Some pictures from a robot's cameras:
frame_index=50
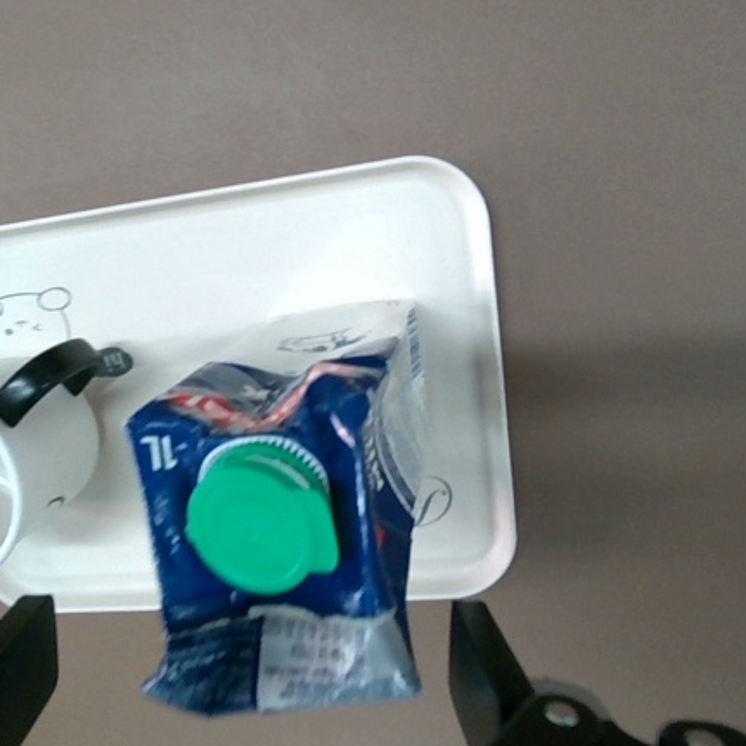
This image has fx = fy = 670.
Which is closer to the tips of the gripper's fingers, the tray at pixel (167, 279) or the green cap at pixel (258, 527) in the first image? green cap
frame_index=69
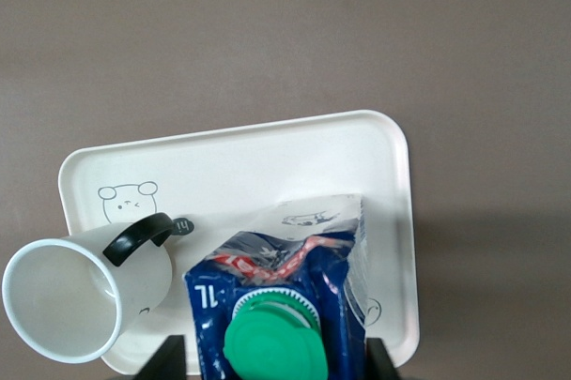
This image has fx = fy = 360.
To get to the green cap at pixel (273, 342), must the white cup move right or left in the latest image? right
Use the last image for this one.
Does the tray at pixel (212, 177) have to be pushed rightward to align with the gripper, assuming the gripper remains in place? yes
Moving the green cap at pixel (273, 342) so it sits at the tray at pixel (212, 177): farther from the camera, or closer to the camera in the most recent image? farther
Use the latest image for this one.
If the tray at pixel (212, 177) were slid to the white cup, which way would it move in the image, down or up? down
